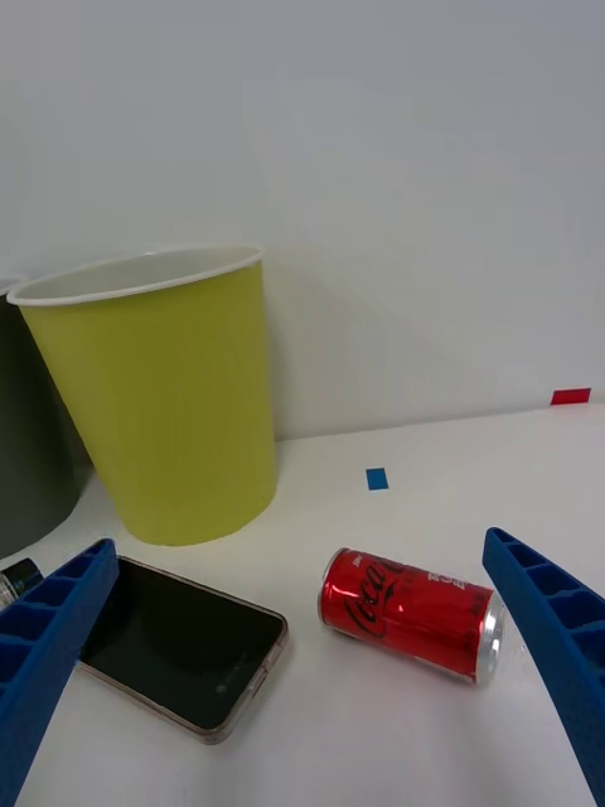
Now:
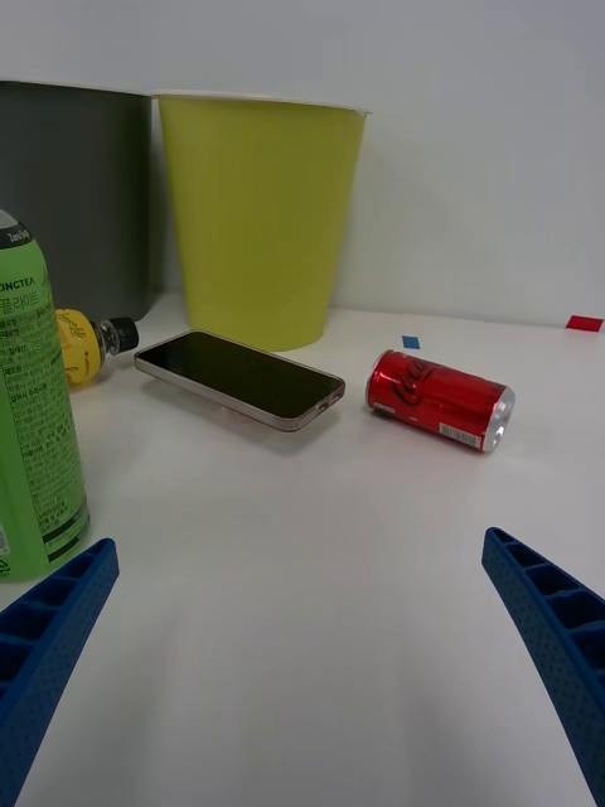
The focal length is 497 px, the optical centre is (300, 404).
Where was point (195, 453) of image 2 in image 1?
[109, 775]
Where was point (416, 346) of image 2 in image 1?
[383, 483]
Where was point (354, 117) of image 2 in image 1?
[245, 272]
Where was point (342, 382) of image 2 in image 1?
[284, 622]
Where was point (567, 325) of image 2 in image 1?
[552, 403]
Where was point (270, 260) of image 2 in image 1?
[185, 446]
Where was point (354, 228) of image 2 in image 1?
[289, 355]
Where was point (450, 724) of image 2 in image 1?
out of view
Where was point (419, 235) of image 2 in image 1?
[361, 347]
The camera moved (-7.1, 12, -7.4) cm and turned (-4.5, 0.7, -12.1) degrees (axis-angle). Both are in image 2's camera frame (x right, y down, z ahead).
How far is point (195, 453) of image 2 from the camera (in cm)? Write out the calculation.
Match in image 1: (109, 775)
Lens distortion: small
Corrected for the turn = (109, 775) rotated by (4.5, -0.7, 12.1) degrees = (45, 674)
Parallax in y = 674 − 453 = 221 px
Pixels from centre = 674 − 404 = 270 px
Depth = (focal length × move down − pixels from centre × move ahead) ÷ parallax = (497 × 12 − 270 × (-7.4)) ÷ 221 = (5964 − (-1998)) ÷ 221 = 7962 ÷ 221 = 36.0 cm
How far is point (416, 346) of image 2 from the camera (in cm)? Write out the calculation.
Match in image 1: (383, 483)
Lens distortion: small
Corrected for the turn = (383, 483) rotated by (4.5, -0.7, 12.1) degrees = (362, 458)
Parallax in y = 458 − 346 = 112 px
Pixels from centre = 458 − 404 = 54 px
Depth = (focal length × move down − pixels from centre × move ahead) ÷ parallax = (497 × 12 − 54 × (-7.4)) ÷ 112 = (5964 − (-399.6)) ÷ 112 = 6363.6 ÷ 112 = 56.8 cm
